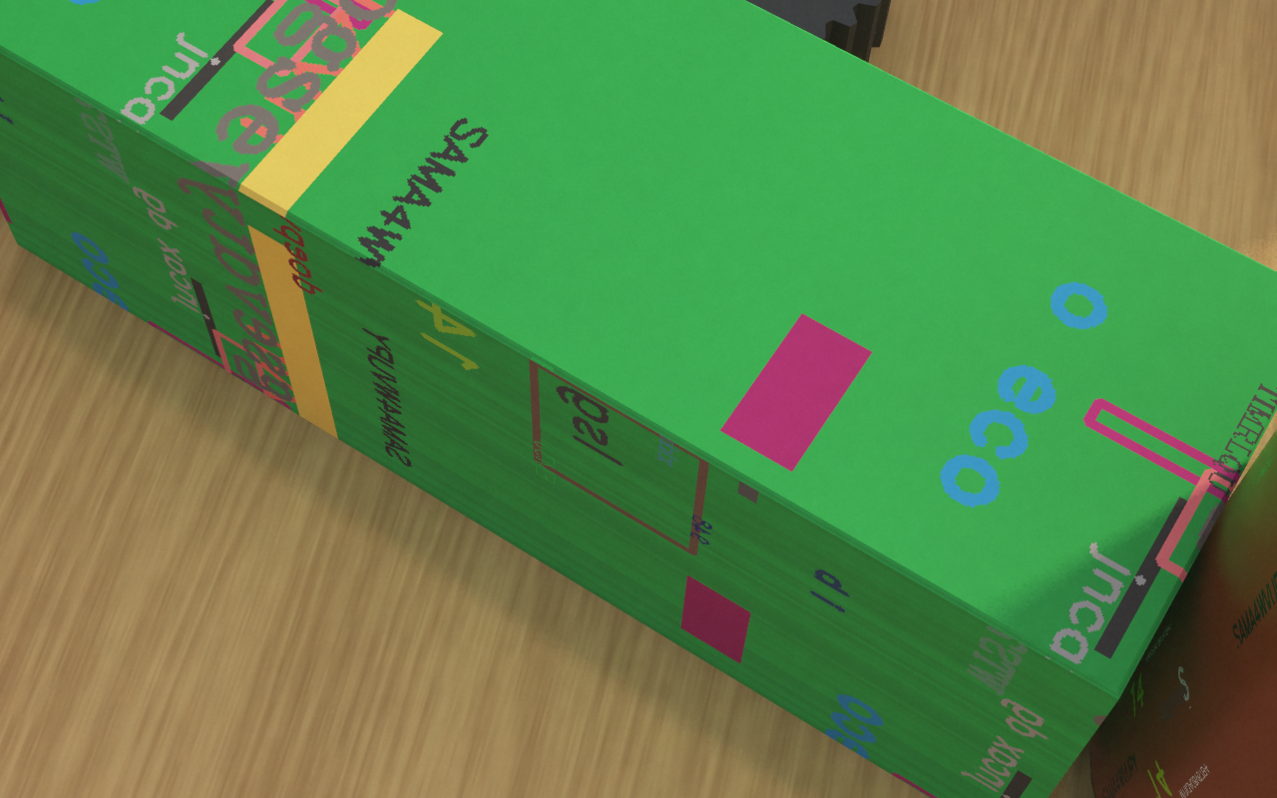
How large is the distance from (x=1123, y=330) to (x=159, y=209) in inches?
5.93

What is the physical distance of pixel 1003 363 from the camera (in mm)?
276

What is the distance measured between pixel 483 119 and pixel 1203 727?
135 millimetres

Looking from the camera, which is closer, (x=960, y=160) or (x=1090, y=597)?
(x=1090, y=597)

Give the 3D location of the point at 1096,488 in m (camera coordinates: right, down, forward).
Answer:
(0.063, 0.012, 0.268)

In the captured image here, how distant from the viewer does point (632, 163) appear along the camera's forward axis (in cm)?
29.1

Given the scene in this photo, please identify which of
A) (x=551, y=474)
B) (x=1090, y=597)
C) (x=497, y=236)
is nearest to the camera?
(x=1090, y=597)

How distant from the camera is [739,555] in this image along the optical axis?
28.7cm

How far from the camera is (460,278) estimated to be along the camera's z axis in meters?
0.281

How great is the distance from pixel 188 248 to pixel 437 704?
8.6 cm

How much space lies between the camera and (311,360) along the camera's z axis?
1.067 feet

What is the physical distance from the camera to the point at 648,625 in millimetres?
333

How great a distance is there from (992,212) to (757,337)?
0.041 metres

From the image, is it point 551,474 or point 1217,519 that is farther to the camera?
point 551,474

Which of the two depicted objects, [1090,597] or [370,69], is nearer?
[1090,597]

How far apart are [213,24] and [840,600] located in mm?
130

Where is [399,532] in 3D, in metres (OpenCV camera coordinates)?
(-0.042, 0.023, 0.341)

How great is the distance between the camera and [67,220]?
1.116 feet

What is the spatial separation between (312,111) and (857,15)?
12.7 cm

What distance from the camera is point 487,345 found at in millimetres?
280

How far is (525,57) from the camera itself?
0.300 metres

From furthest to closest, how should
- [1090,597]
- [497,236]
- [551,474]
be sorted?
[551,474] > [497,236] > [1090,597]

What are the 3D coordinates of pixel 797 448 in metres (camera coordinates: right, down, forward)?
(0.022, 0.007, 0.269)
